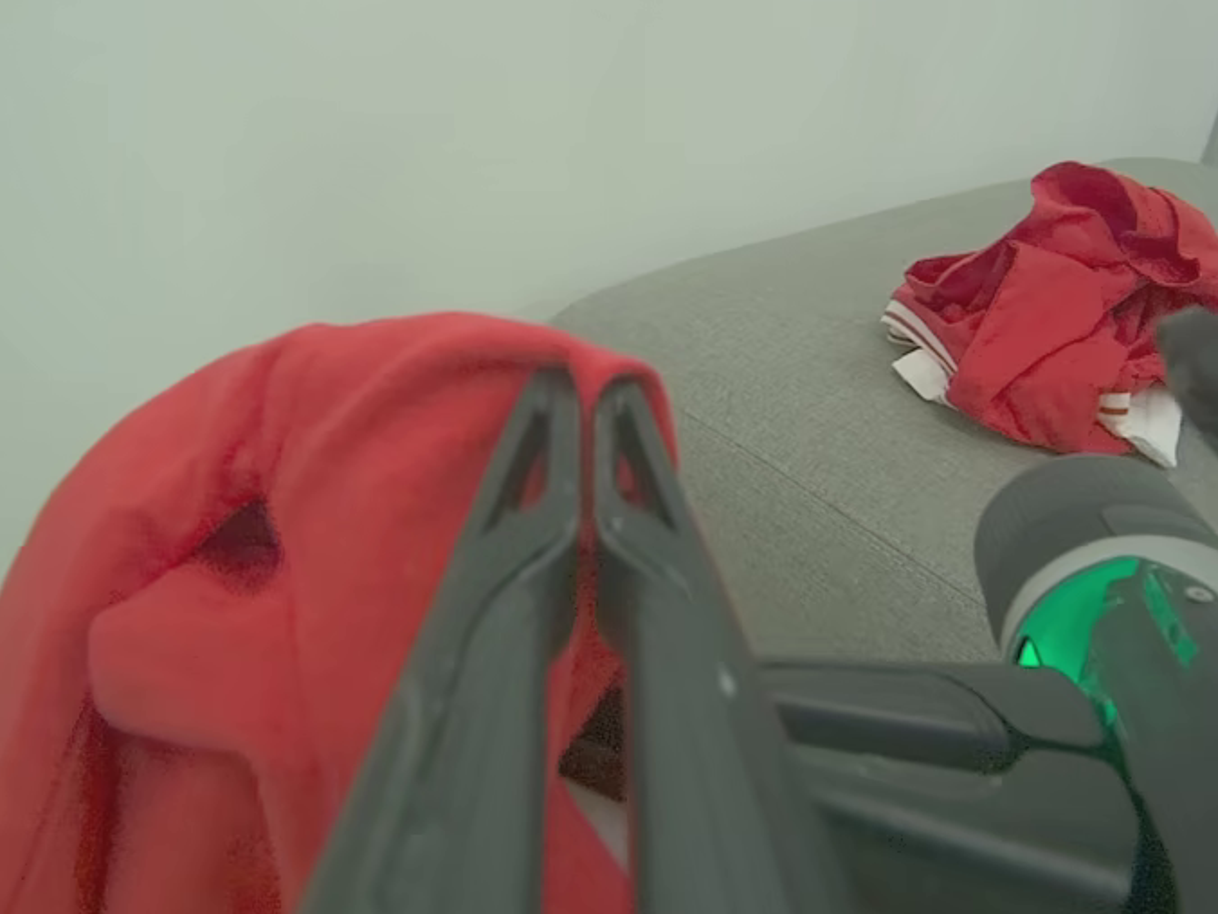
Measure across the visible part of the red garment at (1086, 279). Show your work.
Actual size ≈ 17.3 cm
Endpoints: (971, 416), (1161, 191)
Size in pixels = √((1161 − 971)² + (416 − 191)²) = 294 px
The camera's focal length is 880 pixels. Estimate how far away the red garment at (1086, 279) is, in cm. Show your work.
Depth = focal length × actual size ÷ size in pixels = 880 × 17.3 ÷ 294 = 51.8 cm
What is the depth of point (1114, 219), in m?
0.506
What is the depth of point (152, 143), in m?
0.518
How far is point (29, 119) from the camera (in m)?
0.475
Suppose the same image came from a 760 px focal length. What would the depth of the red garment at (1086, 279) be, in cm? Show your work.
Depth = focal length × actual size ÷ size in pixels = 760 × 17.3 ÷ 294 = 44.7 cm
